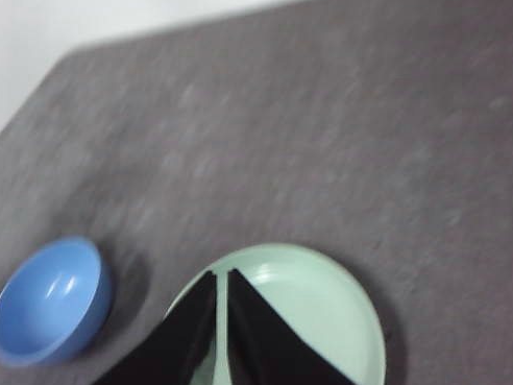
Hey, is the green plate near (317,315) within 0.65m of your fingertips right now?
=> Yes.
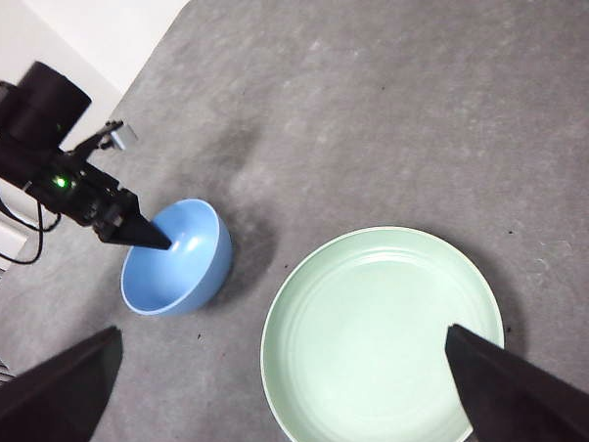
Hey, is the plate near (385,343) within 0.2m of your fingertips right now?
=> No.
